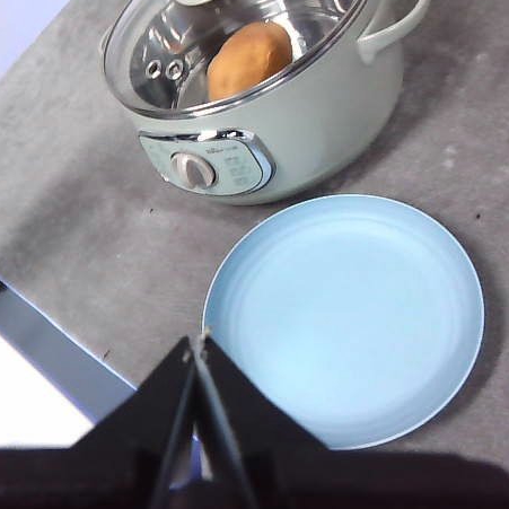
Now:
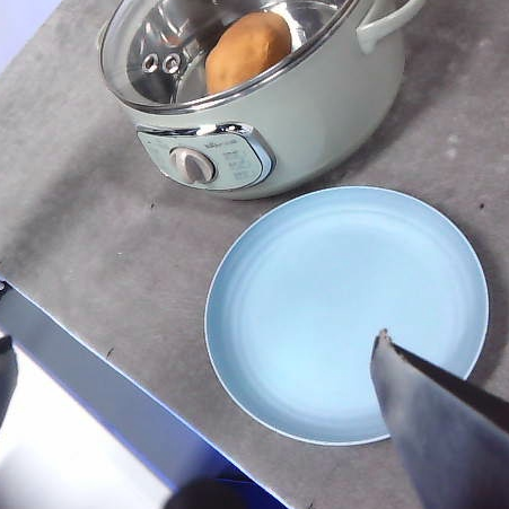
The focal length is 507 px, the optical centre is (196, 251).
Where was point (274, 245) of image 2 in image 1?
[272, 251]
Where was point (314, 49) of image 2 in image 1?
[315, 59]
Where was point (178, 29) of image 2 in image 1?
[181, 36]
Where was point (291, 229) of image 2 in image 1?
[289, 236]
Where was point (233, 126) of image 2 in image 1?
[234, 133]
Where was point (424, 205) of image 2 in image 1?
[422, 215]
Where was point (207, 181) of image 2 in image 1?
[207, 186]
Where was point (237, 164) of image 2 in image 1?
[237, 170]
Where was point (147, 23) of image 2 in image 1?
[150, 29]
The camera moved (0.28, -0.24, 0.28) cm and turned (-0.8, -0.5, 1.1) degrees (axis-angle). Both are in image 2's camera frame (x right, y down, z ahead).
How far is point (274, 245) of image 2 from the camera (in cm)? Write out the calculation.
Match in image 1: (272, 251)
Lens distortion: small
With the camera's turn undone = (272, 251) rotated by (0.8, 0.5, -1.1) degrees = (276, 242)
Disparity in y = 242 - 245 = -3 px, too small to triangulate
Estimated depth ≈ 43.3 cm
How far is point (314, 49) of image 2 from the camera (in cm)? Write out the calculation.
Match in image 1: (315, 59)
Lens distortion: small
With the camera's turn undone = (315, 59) rotated by (0.8, 0.5, -1.1) degrees = (317, 48)
Disparity in x = 317 - 314 = 3 px, too small to triangulate
Estimated depth ≈ 34.4 cm
